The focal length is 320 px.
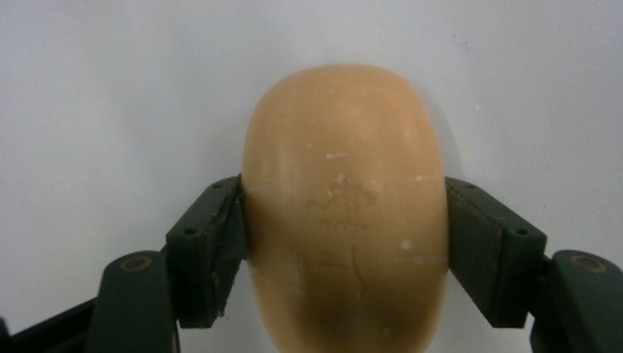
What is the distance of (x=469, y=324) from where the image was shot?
0.113 m

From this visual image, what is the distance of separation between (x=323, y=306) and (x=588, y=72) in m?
0.110

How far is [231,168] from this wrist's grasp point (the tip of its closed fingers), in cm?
3.8

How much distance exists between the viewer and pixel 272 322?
81 mm

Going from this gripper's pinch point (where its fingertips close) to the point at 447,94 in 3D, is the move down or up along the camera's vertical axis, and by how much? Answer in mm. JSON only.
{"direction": "up", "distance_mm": 33}

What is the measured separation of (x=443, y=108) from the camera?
106 millimetres

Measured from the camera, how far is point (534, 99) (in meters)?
0.103

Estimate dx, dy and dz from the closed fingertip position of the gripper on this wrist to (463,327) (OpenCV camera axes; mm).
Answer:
(46, 48, 1)

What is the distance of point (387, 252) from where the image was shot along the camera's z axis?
0.072 m

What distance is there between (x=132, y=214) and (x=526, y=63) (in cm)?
14.5

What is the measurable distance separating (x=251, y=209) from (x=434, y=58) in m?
0.076

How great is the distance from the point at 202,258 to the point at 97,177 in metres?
0.081

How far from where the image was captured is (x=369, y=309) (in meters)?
0.074

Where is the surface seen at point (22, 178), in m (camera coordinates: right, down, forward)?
(-0.108, 0.001, 0.118)

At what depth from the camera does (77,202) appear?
118 millimetres

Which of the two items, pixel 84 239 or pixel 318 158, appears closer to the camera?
pixel 318 158

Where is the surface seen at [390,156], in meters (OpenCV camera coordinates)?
(0.018, -0.004, 0.072)

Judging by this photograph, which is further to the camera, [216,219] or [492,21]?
[492,21]

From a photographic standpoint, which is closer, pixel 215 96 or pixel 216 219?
pixel 216 219

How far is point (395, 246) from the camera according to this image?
72mm

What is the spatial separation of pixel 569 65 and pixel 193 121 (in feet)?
0.412

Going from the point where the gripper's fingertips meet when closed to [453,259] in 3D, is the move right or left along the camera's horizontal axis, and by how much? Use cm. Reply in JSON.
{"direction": "right", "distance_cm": 2.8}

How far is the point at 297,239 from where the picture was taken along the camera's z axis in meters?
0.073

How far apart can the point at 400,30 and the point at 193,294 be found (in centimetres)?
9.7

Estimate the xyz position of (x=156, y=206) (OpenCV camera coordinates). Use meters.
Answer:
(-0.057, 0.011, 0.117)
